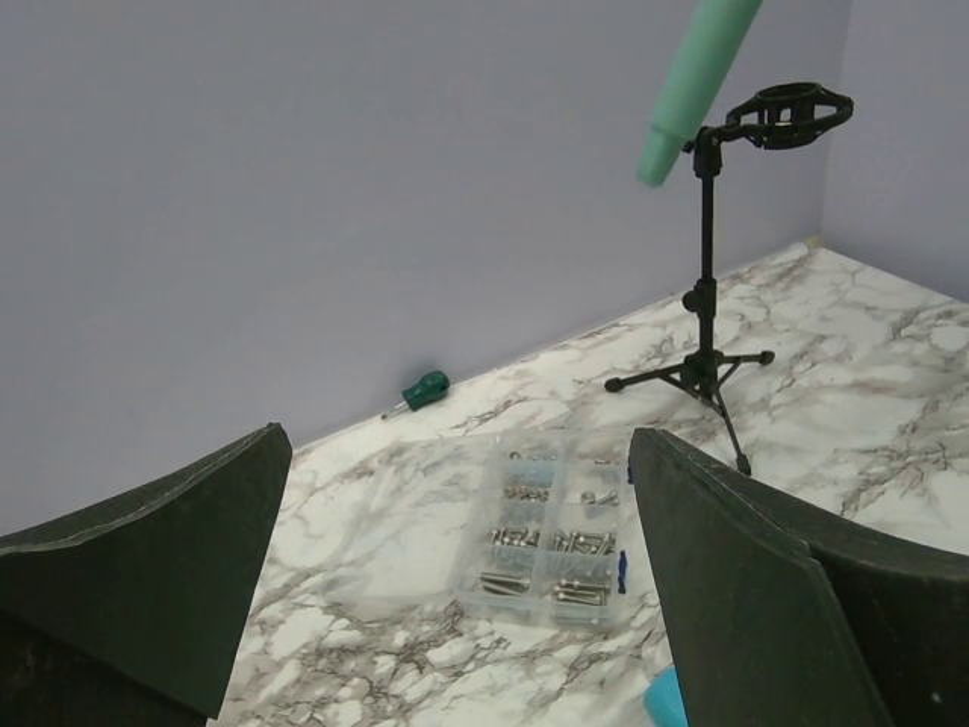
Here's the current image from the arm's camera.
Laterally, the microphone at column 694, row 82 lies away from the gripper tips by 132 mm right.
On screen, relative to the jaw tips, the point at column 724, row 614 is lower.
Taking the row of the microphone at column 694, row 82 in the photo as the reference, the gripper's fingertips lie below it.
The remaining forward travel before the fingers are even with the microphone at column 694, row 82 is 284 mm.
